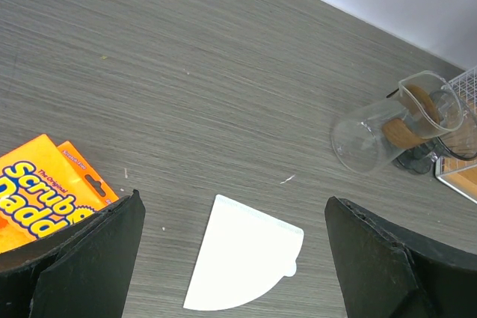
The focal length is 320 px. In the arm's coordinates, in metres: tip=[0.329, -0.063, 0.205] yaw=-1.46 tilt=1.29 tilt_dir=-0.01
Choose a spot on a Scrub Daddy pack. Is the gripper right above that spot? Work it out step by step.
Scrub Daddy pack: at (30, 194)
Going straight down, the gripper lands at: (163, 254)
Gap right in the image ≈ -0.114 m
Gap up in the image ≈ 0.036 m
Image right, in the arm's axes = (cos(yaw), sin(yaw)) = (cos(-1.46), sin(-1.46)) = (0.111, -0.994)
Image up, in the arm's axes = (-sin(yaw), cos(yaw)) = (0.994, 0.111)
Move = gap right × image right + gap up × image up = -0.114 × (0.111, -0.994) + 0.036 × (0.994, 0.111) = (0.023, 0.117) m
Target = tip + move = (0.329, -0.063) + (0.023, 0.117) = (0.352, 0.054) m
Length of the move = √(0.023² + 0.117²) = 0.119 m
Lined up (within 0.02 m)? 0.119 ≥ 0.02, so no
